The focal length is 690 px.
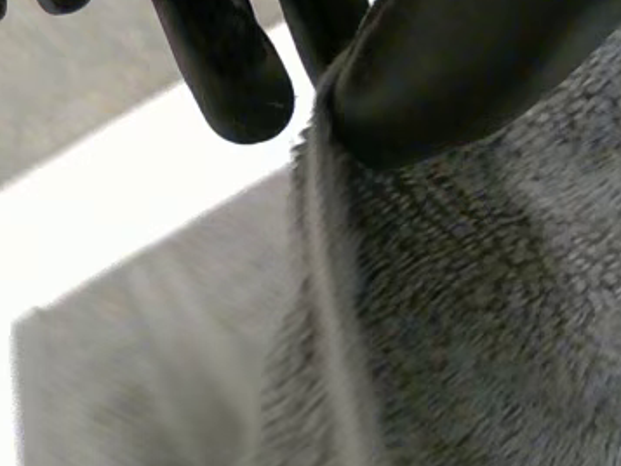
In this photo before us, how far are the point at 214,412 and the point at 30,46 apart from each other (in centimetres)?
53.3

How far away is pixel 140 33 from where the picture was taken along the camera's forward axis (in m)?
0.702

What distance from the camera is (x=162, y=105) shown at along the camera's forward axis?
26.81 inches

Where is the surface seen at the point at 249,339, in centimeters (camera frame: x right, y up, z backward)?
(-2.5, -4.4, -28.2)

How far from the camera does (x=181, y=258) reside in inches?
13.76

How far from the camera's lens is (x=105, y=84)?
701mm

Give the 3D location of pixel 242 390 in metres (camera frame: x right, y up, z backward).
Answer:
(-0.026, -0.059, -0.260)

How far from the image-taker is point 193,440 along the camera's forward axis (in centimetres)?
24.8

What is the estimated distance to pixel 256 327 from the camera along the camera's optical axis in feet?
0.941

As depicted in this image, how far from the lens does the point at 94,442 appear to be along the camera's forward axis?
26.4cm

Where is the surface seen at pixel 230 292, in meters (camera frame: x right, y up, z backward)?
(-0.037, -0.027, -0.311)

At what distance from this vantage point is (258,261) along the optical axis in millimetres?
324

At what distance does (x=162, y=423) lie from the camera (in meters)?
0.260
